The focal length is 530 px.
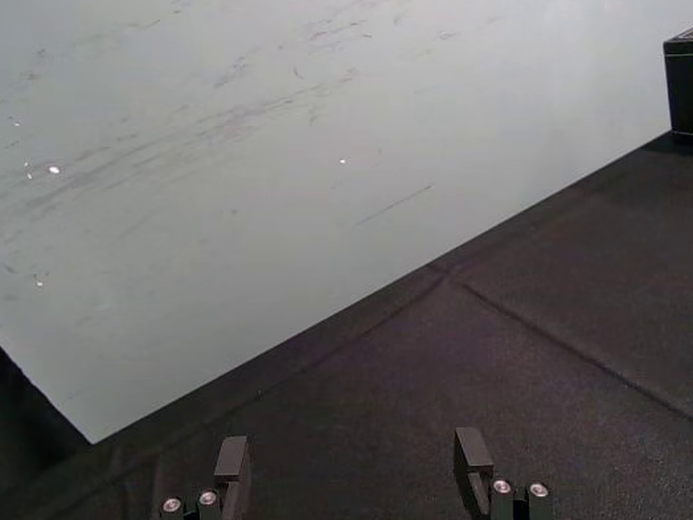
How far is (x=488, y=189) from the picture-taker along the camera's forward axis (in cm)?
74.7

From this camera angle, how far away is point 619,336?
14.24 inches

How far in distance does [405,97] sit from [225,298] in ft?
1.13

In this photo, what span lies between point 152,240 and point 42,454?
0.27m

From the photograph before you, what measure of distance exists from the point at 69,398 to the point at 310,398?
0.39 meters

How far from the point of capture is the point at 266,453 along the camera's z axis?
402mm

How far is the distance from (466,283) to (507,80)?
0.35m

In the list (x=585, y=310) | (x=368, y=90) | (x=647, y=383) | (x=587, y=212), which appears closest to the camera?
(x=647, y=383)

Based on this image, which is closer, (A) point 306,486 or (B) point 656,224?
(A) point 306,486

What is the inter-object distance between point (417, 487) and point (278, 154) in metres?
0.44

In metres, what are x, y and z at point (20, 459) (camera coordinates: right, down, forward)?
(-0.361, 0.221, 0.569)

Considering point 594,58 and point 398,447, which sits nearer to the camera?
point 398,447

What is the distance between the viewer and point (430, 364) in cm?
42.0

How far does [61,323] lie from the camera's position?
62.8cm

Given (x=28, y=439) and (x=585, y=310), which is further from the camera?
(x=28, y=439)

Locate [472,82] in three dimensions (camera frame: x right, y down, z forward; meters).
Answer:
(0.166, -0.234, 0.690)

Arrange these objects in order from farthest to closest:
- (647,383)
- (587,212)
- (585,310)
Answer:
1. (587,212)
2. (585,310)
3. (647,383)

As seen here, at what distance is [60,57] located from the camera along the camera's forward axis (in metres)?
0.56

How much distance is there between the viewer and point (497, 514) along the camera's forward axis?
5.32 inches

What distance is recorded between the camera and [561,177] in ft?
2.58

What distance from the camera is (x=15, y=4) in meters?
0.55

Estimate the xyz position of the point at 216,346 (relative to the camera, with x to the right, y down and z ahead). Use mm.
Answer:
(-172, 114, 691)

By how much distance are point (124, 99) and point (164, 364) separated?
33.1 cm
